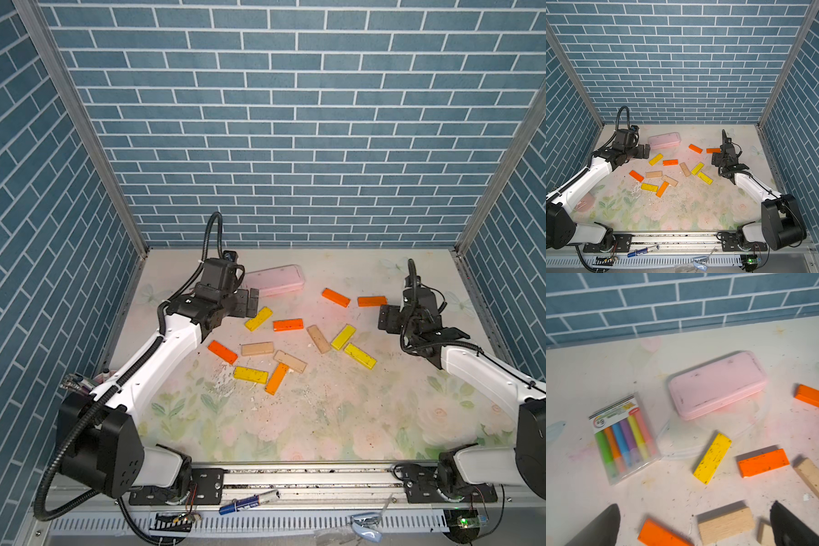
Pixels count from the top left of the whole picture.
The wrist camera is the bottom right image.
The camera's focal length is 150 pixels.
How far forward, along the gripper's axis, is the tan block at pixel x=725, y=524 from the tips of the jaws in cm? About 8.5 cm along the axis.
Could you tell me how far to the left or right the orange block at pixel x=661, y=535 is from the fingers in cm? Approximately 5.3 cm left.
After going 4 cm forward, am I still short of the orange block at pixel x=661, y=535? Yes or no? yes
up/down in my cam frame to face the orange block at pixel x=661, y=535 Down, toward the orange block at pixel x=661, y=535.
